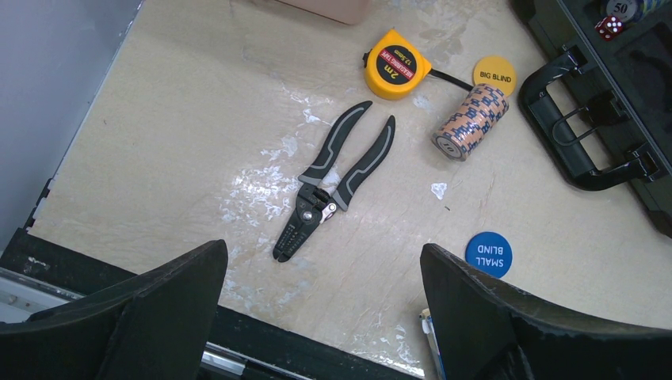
Measured from the fingertips, the yellow disc at (493, 70) is 0.312 meters away.
The distance from the camera to the blue disc at (488, 255) is 0.344 meters.
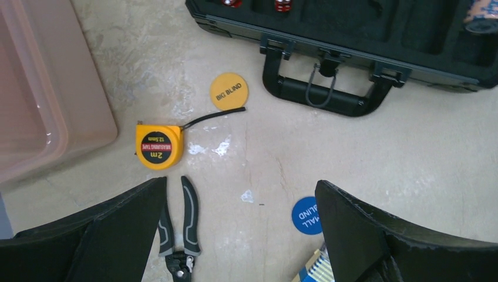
Measured from the fingertips, the yellow tape measure at (158, 138) is 0.198 meters away.
The distance from the camera to the yellow disc at (229, 92) is 0.318 meters.
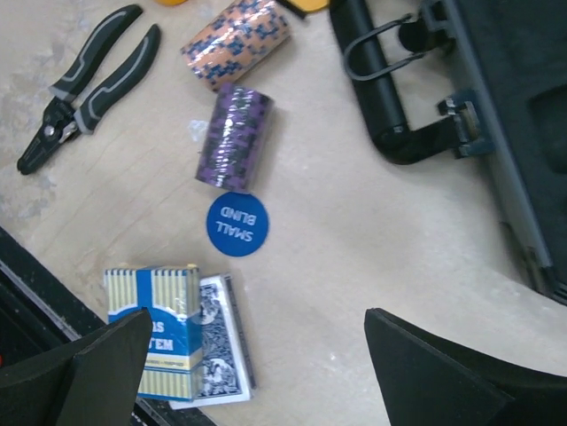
Measured from the fingertips, the blue disc is 0.146 meters away.
